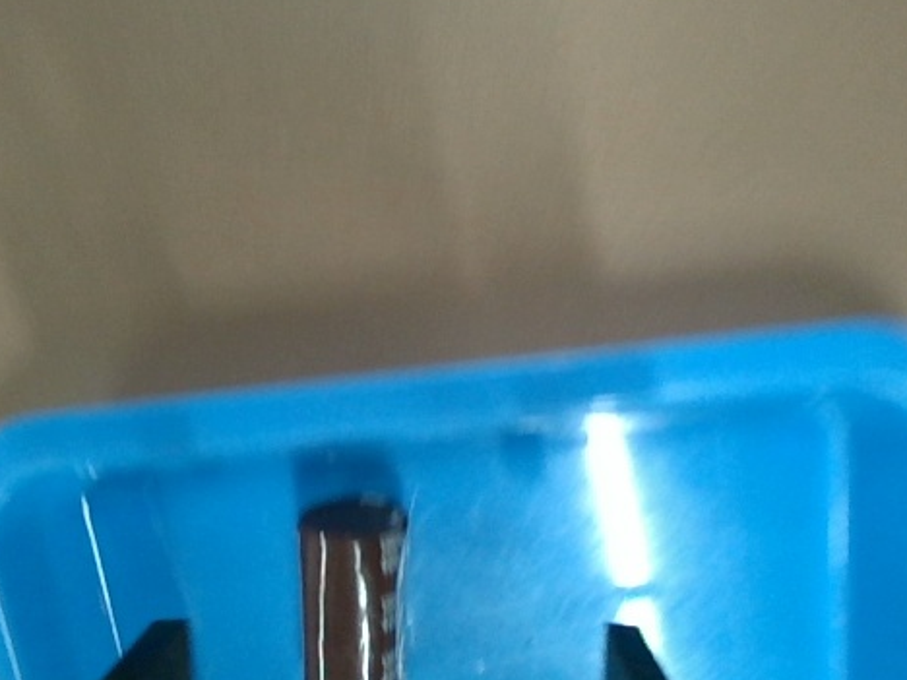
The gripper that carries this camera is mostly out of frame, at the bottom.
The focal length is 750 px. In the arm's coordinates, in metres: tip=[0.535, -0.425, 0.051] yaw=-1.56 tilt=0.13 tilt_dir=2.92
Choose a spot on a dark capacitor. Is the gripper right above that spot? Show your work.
Dark capacitor: at (349, 620)
Where the gripper would land: (409, 587)
Error right in the image ≈ -0.014 m
Error up in the image ≈ -0.002 m
Image right, in the arm's axes = (cos(yaw), sin(yaw)) = (cos(-1.56), sin(-1.56)) = (0.011, -1.000)
Image up, in the arm's axes = (-sin(yaw), cos(yaw)) = (1.000, 0.011)
Move = error right × image right + error up × image up = -0.014 × (0.011, -1.000) + (-0.002) × (1.000, 0.011) = (-0.002, 0.014) m
Target = tip + move = (0.535, -0.425) + (-0.002, 0.014) = (0.533, -0.411) m
Length of the move = √((-0.002)² + 0.014²) = 0.014 m
Lined up (within 0.02 m)? 0.014 < 0.02, so yes
